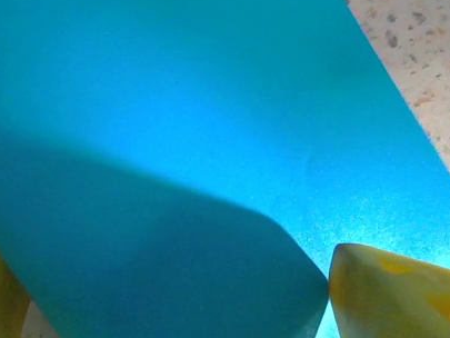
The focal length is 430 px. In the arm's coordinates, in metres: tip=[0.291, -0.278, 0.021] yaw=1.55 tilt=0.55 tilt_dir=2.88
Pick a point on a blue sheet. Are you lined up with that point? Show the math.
Blue sheet: at (130, 60)
Where the gripper would land: (179, 266)
Gap right in the image ≈ -0.011 m
Gap up in the image ≈ 0.044 m
Image right, in the arm's axes = (cos(yaw), sin(yaw)) = (cos(1.55), sin(1.55)) = (0.021, 1.000)
Image up, in the arm's axes = (-sin(yaw), cos(yaw)) = (-1.000, 0.021)
Move = gap right · image right + gap up · image up = -0.011 · (0.021, 1.000) + 0.044 · (-1.000, 0.021) = (-0.044, -0.010) m
Goal = tip + move = (0.291, -0.278) + (-0.044, -0.010) = (0.247, -0.288) m
Length of the move = √((-0.044)² + (-0.010)²) = 0.045 m
Lined up (within 0.02 m)? 0.045 ≥ 0.02, so no
